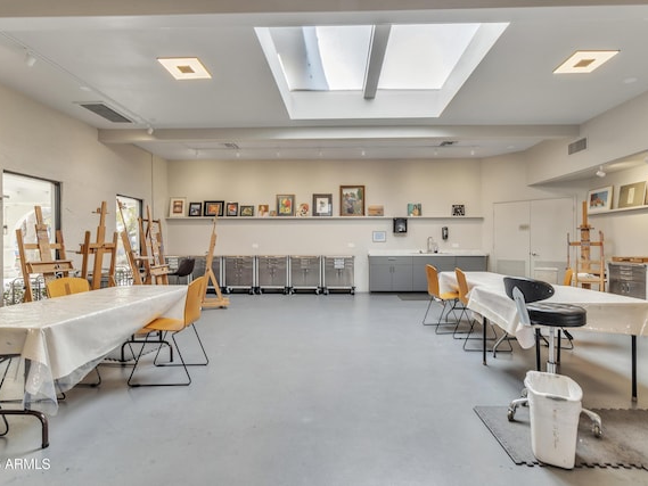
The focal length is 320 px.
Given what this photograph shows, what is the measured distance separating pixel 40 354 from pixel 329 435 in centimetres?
182

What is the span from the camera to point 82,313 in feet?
7.62

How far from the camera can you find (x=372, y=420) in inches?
90.3

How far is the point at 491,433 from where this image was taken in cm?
211

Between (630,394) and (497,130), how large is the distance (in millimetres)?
4750

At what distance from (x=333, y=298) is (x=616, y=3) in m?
6.29

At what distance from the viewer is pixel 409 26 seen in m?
4.12

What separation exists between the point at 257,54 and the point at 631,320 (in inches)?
173

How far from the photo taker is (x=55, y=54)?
3.72m

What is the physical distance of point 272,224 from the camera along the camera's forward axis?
865 centimetres

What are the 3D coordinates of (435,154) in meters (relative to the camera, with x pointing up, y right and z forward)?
(2.26, 2.85, 7.94)

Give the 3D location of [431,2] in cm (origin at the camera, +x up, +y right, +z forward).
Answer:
(202, 91, 263)

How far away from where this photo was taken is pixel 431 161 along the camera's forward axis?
27.8 ft

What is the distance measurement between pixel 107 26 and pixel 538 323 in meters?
4.37

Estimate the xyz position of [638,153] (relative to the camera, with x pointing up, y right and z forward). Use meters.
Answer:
(1.35, 4.73, 4.59)

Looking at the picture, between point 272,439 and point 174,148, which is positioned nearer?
point 272,439

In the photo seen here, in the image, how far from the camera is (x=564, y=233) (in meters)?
7.21

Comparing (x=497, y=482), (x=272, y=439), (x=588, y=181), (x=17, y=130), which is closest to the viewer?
(x=497, y=482)

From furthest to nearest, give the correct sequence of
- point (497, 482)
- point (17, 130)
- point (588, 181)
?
point (588, 181)
point (17, 130)
point (497, 482)

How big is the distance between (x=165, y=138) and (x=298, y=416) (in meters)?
5.89

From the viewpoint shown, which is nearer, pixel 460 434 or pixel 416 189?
pixel 460 434

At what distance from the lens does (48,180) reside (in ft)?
17.2

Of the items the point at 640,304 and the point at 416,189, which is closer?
the point at 640,304
